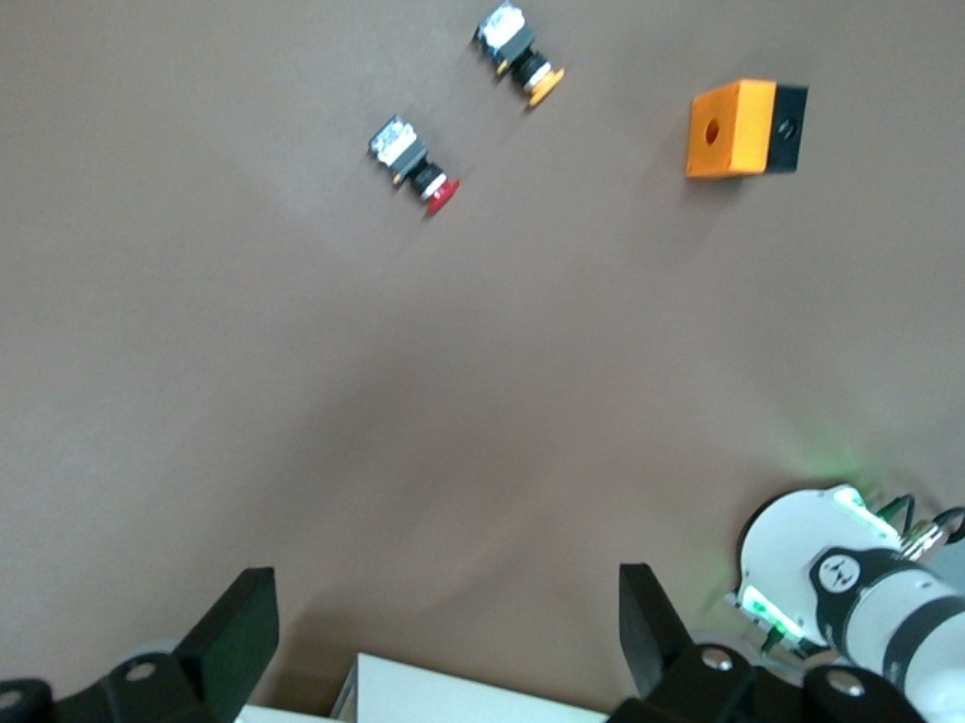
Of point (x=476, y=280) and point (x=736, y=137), point (x=476, y=280) is lower.
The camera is 53.8 cm above the table.
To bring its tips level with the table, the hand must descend 39.5 cm.
